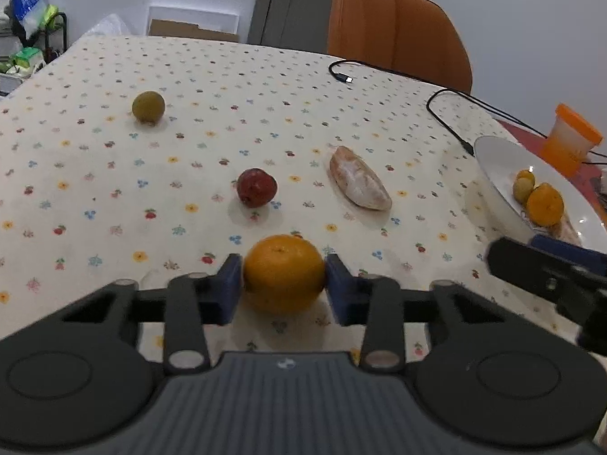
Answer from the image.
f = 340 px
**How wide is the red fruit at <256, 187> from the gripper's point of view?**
2.5 cm

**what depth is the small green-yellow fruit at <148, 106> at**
25.2 cm

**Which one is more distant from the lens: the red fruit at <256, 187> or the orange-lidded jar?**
The orange-lidded jar

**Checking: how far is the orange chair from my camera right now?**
68.9 cm

